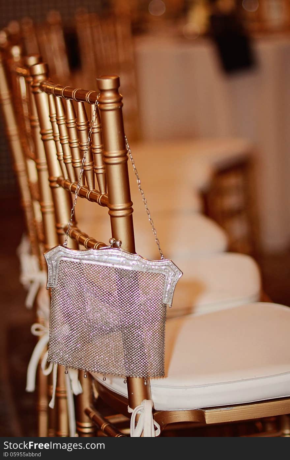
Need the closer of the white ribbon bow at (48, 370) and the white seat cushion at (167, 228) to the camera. the white ribbon bow
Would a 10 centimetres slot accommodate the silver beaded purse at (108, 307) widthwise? no
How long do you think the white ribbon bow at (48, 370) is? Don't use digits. twenty-one centimetres
